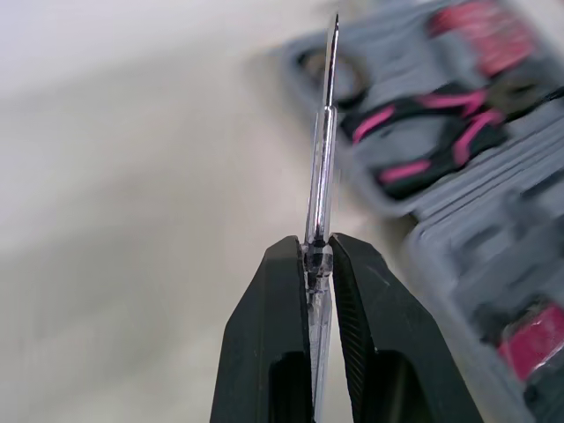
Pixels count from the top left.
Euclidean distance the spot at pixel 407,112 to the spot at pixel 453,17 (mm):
105
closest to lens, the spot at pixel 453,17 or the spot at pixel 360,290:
spot at pixel 360,290
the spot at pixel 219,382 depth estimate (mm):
57
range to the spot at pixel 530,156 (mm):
205
